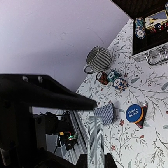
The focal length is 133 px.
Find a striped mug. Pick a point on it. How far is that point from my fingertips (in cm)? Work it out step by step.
Where the fingertips would meet: pixel (96, 158), depth ≈ 9.3 cm
Striped mug: pixel (98, 60), depth ≈ 50.5 cm
Ahead = object depth - fingertip depth = 50.5 - 9.3 = 41.2 cm
Right of the fingertips ≈ 1.5 cm
Down from the fingertips ≈ -17.2 cm
Straight-line distance = sqrt(ahead^2 + right^2 + down^2) = sqrt(41.2^2 + 1.5^2 + (-17.2)^2) = 44.7 cm
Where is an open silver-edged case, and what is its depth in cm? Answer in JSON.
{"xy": [159, 53], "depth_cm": 34.6}
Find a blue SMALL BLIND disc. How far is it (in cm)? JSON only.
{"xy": [134, 111], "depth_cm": 32.9}
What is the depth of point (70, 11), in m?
0.539
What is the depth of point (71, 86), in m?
0.727
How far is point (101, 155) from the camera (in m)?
0.083
